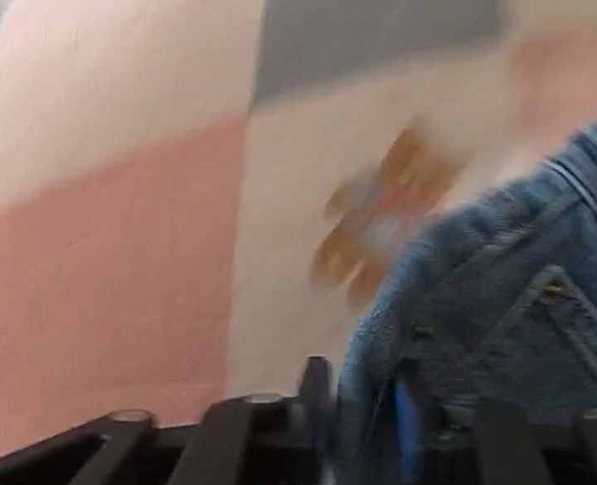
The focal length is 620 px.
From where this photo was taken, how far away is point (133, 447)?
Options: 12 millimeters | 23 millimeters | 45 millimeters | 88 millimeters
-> 88 millimeters
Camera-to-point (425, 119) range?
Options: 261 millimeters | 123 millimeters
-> 261 millimeters
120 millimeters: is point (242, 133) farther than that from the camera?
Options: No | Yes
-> Yes
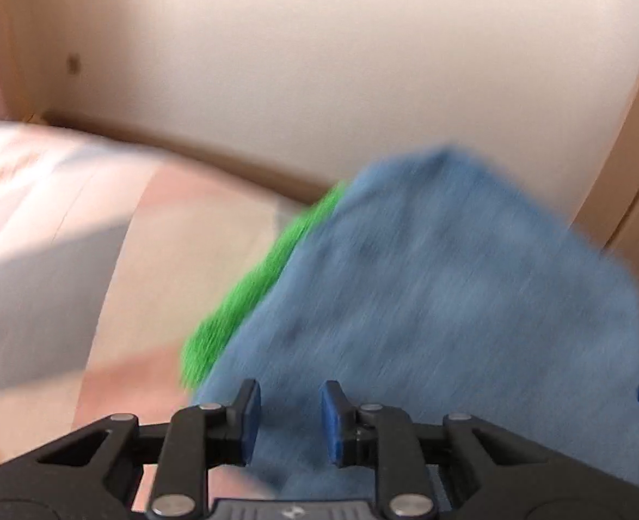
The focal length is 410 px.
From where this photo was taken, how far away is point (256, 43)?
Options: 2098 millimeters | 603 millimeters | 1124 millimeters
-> 1124 millimeters
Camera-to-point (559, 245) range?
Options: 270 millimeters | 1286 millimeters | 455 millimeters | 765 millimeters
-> 270 millimeters
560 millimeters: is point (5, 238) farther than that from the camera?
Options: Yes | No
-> No
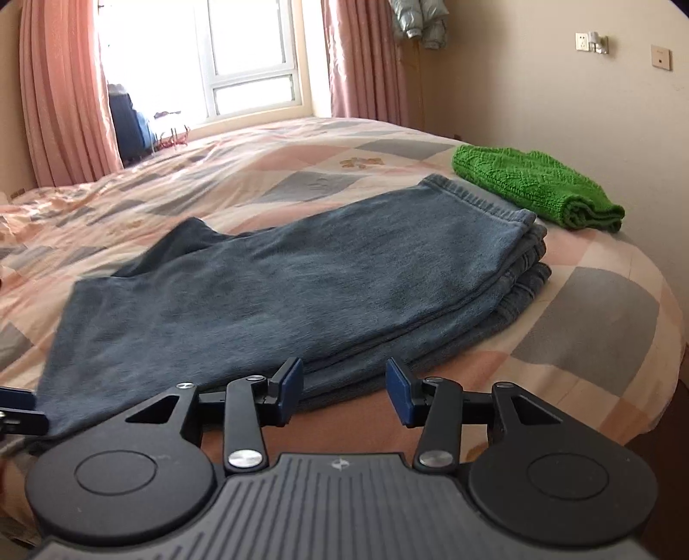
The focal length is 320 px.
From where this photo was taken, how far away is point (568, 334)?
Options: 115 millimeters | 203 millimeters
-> 203 millimeters
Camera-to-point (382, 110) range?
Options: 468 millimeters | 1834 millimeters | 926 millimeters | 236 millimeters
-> 1834 millimeters
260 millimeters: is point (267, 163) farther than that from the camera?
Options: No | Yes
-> Yes
